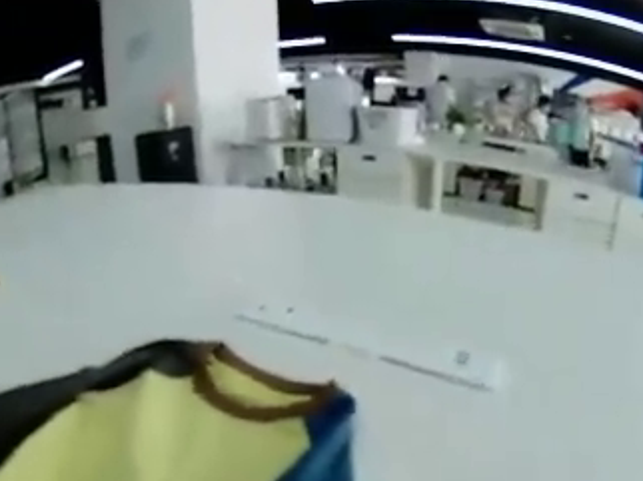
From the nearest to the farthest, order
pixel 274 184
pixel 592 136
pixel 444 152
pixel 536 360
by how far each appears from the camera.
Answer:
pixel 536 360 → pixel 444 152 → pixel 274 184 → pixel 592 136

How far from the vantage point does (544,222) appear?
200.4 cm

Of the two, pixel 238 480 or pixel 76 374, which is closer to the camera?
pixel 238 480

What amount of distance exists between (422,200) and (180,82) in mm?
1834

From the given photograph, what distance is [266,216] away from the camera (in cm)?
90.1

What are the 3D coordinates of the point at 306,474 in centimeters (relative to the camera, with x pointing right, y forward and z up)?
(-0.7, 24.4, -15.2)

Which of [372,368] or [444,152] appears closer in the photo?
[372,368]

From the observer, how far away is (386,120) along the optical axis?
233.1 centimetres

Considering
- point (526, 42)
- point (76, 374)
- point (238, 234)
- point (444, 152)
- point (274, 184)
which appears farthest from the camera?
point (526, 42)

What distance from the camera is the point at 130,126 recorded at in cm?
297.2

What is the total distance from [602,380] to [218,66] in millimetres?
2979

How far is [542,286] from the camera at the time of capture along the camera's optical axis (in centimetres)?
58.7

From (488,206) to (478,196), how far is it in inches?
11.66

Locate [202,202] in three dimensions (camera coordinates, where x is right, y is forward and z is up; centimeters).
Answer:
(-30.0, 104.7, 10.3)

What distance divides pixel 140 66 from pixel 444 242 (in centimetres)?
287.0

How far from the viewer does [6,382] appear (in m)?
0.328

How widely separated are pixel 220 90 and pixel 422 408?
9.596 ft

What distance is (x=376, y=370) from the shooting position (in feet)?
1.246

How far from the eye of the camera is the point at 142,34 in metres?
2.689

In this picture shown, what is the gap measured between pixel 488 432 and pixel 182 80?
2.913m

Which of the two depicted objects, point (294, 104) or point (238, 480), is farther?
point (294, 104)

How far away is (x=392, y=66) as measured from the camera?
6.758 meters

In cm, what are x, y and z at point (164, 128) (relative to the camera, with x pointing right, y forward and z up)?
(-106.6, 275.5, 82.8)
